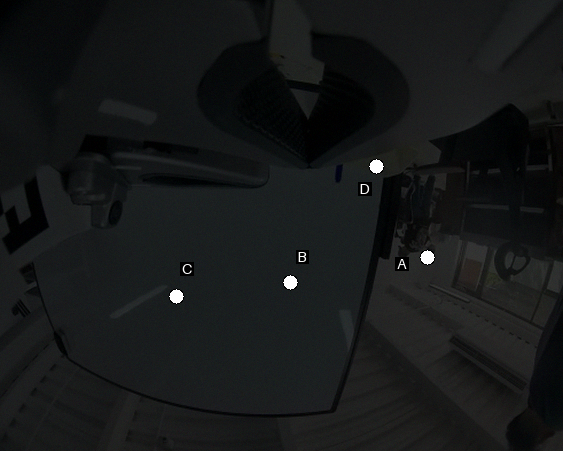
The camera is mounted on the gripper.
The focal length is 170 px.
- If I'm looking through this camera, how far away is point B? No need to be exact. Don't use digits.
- Thirty-two centimetres
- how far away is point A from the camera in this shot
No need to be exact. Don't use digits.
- Three hundred seven centimetres
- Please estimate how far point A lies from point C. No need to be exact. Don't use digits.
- Four hundred fifty-one centimetres
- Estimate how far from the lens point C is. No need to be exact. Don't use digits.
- Thirty-two centimetres
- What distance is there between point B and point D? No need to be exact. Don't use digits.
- Twenty-eight centimetres
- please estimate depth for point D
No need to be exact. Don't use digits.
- Thirty centimetres
